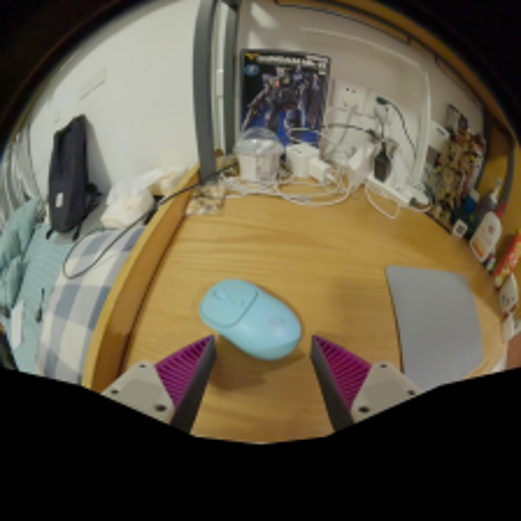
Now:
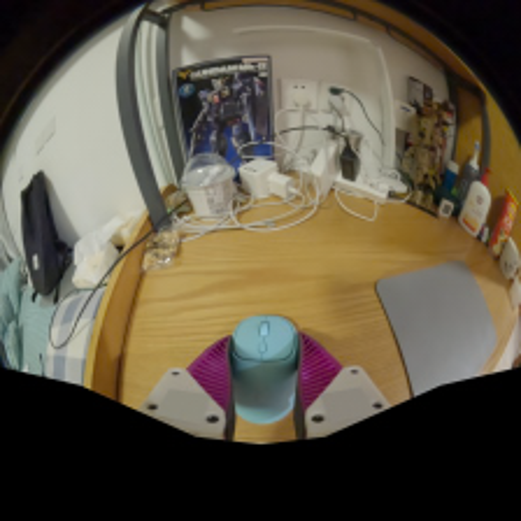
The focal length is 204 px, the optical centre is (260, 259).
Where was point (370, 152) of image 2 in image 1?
[402, 161]
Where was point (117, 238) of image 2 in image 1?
[155, 187]
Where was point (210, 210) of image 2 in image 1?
[256, 176]
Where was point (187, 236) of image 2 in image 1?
[231, 193]
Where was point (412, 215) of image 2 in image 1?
[429, 225]
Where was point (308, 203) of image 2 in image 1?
[340, 190]
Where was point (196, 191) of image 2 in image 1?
[248, 157]
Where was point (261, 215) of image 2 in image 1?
[299, 191]
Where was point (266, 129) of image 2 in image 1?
[315, 119]
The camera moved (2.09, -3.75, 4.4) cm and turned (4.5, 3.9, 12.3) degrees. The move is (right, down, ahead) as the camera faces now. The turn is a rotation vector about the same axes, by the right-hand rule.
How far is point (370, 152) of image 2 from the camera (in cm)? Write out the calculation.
Match in image 1: (402, 161)
Lens distortion: too large to triangulate
Estimated depth ~ 45.6 cm
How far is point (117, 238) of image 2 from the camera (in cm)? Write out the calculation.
Match in image 1: (155, 187)
Lens distortion: too large to triangulate
Estimated depth ~ 44.8 cm
